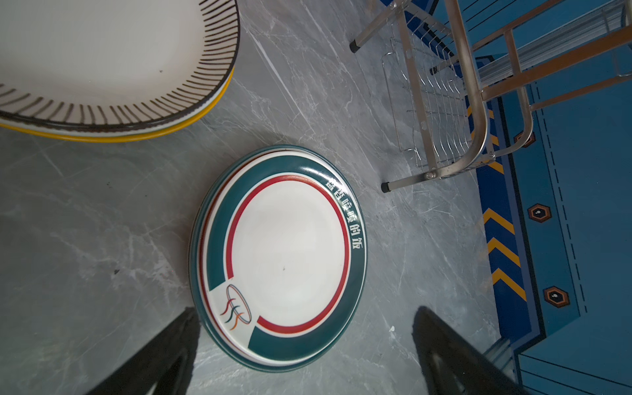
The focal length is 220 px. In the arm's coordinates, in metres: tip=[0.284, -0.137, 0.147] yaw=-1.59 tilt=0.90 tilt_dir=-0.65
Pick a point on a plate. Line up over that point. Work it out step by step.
Plate: pixel (277, 250)
Where the gripper would land: (230, 285)
Offset right in the picture ≈ 0.044 m
Offset up in the picture ≈ 0.026 m
Picture right, in the arm's axes = (cos(yaw), sin(yaw)) = (cos(-1.59), sin(-1.59)) = (-0.019, -1.000)
Picture up, in the arm's axes = (-sin(yaw), cos(yaw)) = (1.000, -0.019)
Move = offset right · picture right + offset up · picture up = 0.044 · (-0.019, -1.000) + 0.026 · (1.000, -0.019) = (0.025, -0.044) m
New position = tip + move = (0.284, -0.137) + (0.025, -0.044) = (0.309, -0.181) m
Length of the move = √(0.025² + (-0.044)²) = 0.051 m
Lined up already (within 0.02 m)? 0.051 ≥ 0.02, so no
